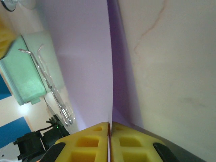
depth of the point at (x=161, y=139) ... 0.07 m
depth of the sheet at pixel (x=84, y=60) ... 0.11 m
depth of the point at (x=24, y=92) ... 0.44 m
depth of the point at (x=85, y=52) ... 0.10 m
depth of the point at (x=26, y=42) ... 0.42 m
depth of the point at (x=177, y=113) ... 0.05 m
